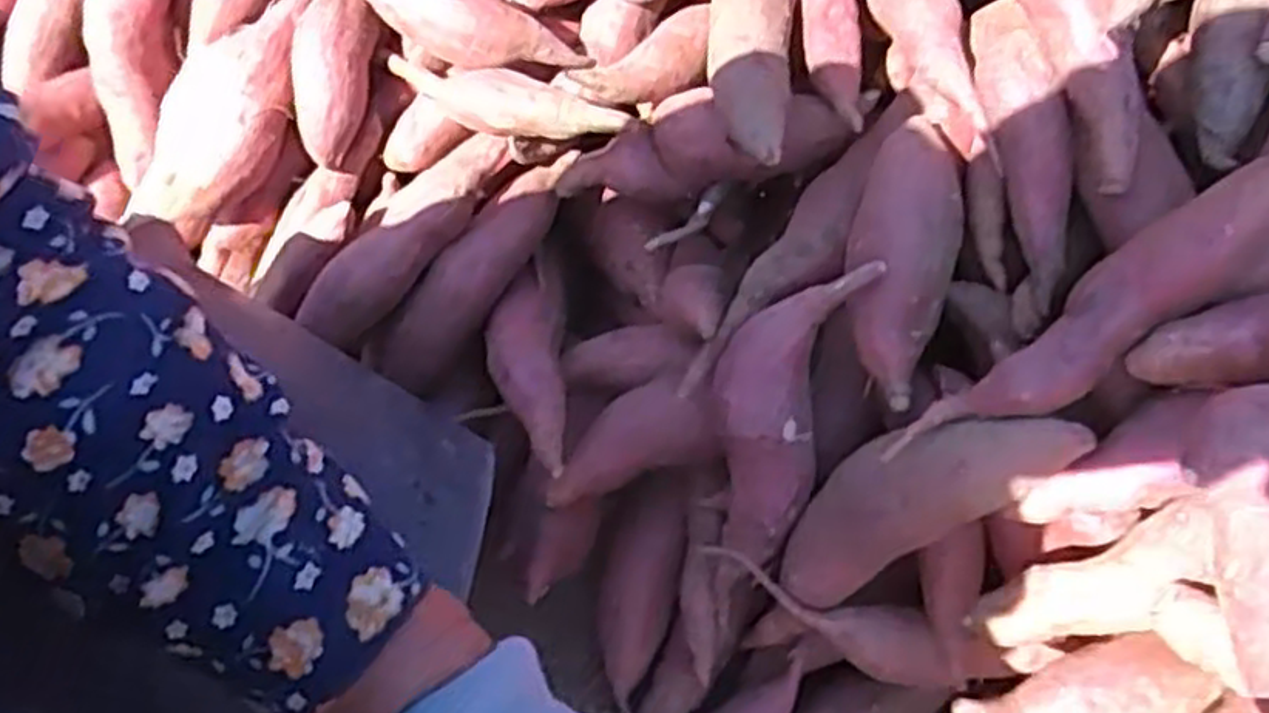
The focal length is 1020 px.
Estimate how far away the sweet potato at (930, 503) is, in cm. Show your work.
Opposite edges: (784, 589), (1070, 421)
True span ≈ 14.4 cm
Span in the image = √((1070 - 784)² + (589 - 421)²) = 332 px
Distance = focal length · true span / span in the image = 1020 · 14.4 / 332 = 44.2 cm
